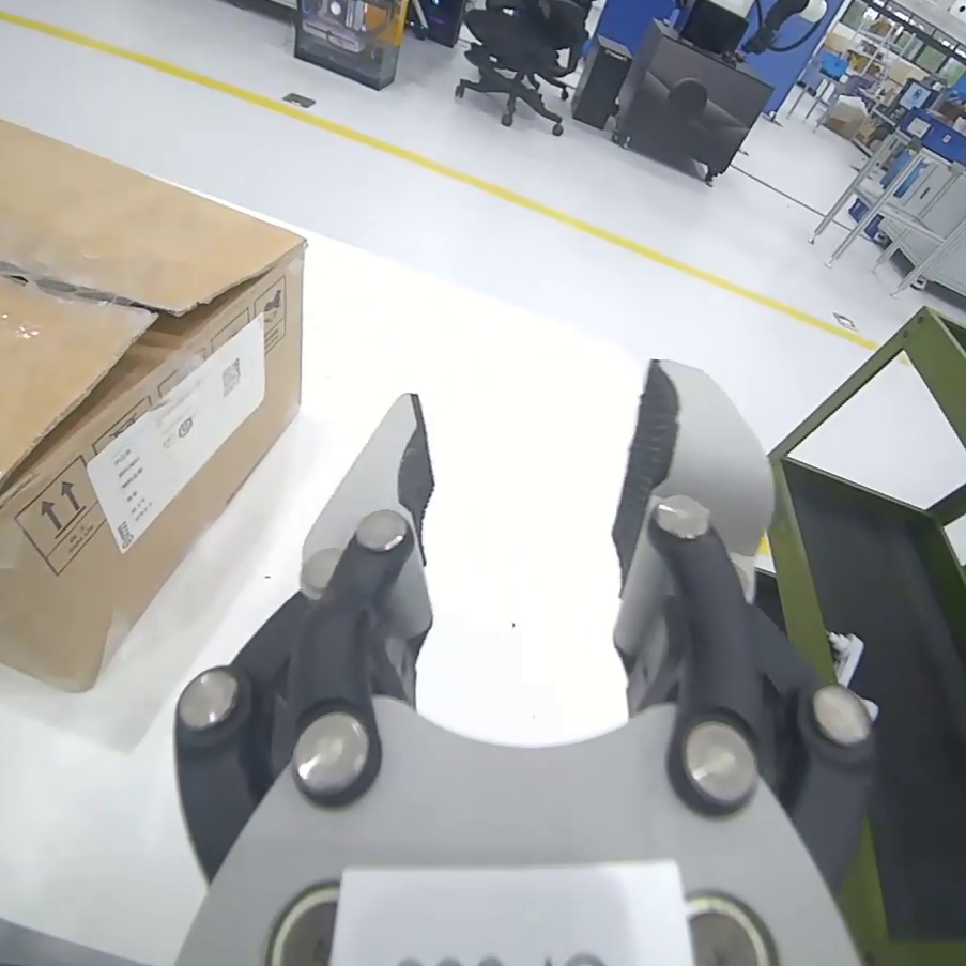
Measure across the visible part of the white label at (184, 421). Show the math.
Actual size ≈ 13.0 cm
Edge pixels: (104, 511), (262, 335)
Size in pixels = √((262 - 104)² + (511 - 335)²) = 237 px
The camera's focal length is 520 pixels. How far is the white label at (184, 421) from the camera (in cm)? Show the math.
Distance = focal length × actual size / size in pixels = 520 × 13.0 / 237 = 28.5 cm
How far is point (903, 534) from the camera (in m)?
0.913
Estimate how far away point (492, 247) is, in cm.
192.6
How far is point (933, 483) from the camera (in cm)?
191.8
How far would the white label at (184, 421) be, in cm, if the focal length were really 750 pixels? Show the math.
Distance = focal length × actual size / size in pixels = 750 × 13.0 / 237 = 41.1 cm
